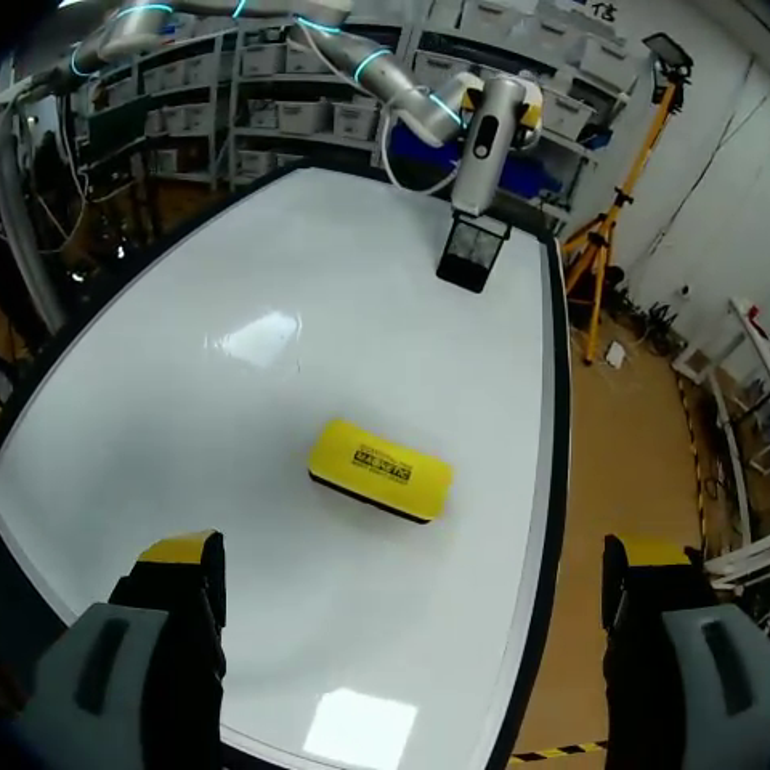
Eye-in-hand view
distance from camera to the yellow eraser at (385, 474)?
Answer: About 10.1 in.
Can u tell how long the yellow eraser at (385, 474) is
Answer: I make the yellow eraser at (385, 474) about 4.3 in.
